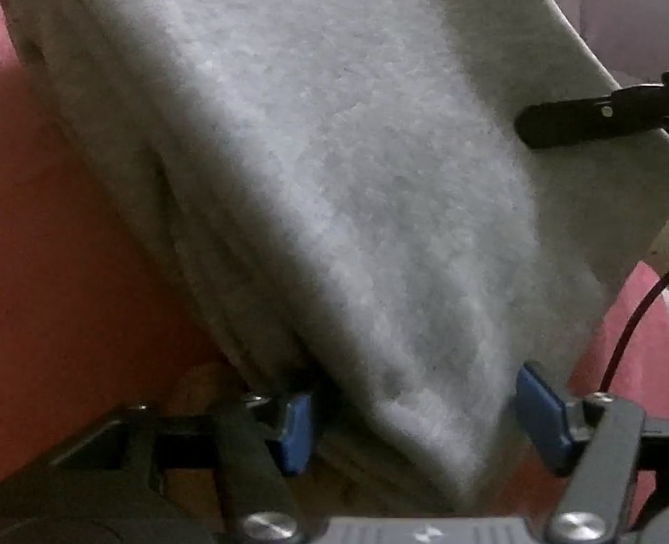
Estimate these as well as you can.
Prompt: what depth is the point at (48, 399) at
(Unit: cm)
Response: 13.2 cm, roughly.

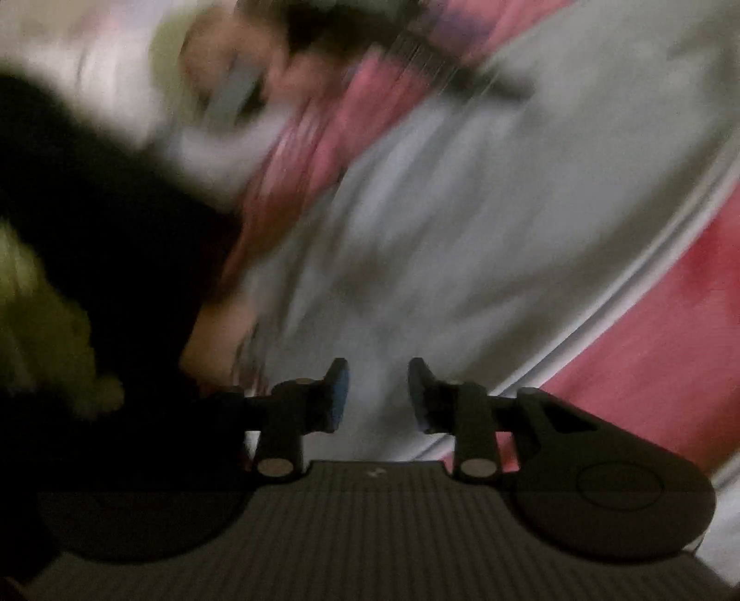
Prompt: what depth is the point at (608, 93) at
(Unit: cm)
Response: 16.9 cm, roughly.

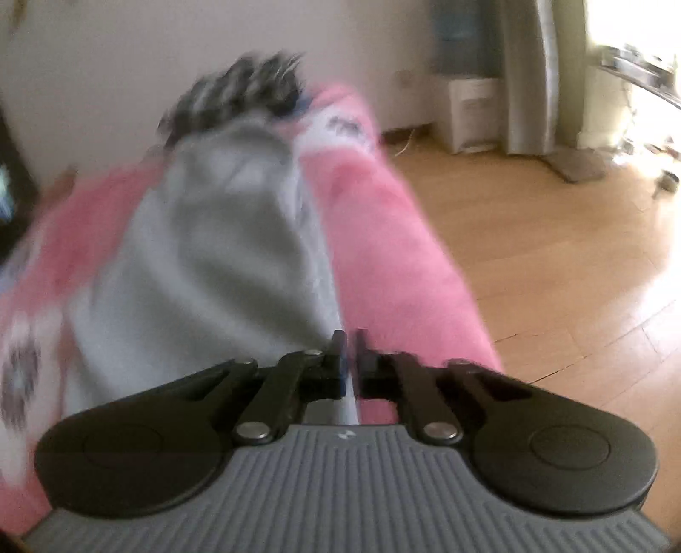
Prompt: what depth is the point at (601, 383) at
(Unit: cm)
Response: 52.1 cm, roughly.

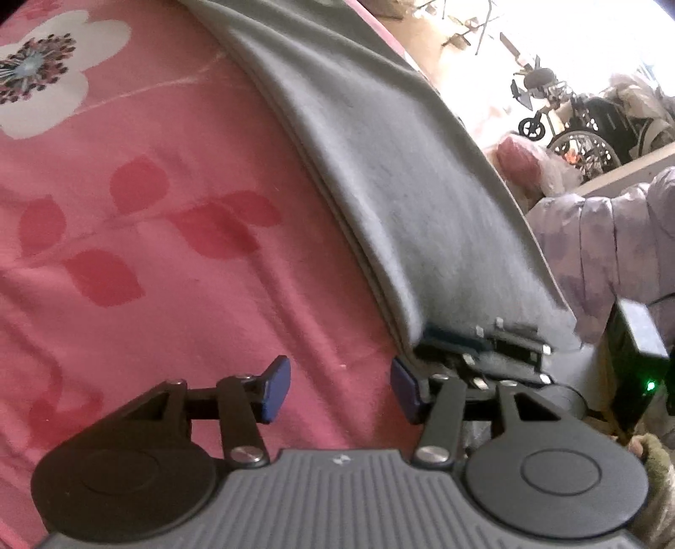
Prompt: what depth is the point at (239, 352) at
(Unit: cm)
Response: 19.9 cm, roughly.

